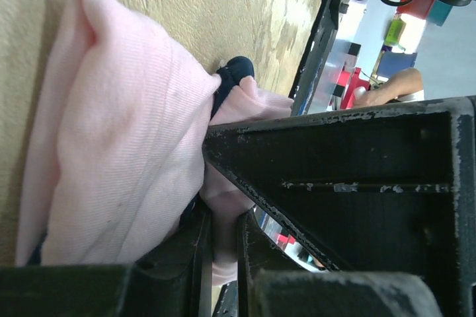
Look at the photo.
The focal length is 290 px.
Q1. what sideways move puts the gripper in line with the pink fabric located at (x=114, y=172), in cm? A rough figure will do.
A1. Left: 2 cm.

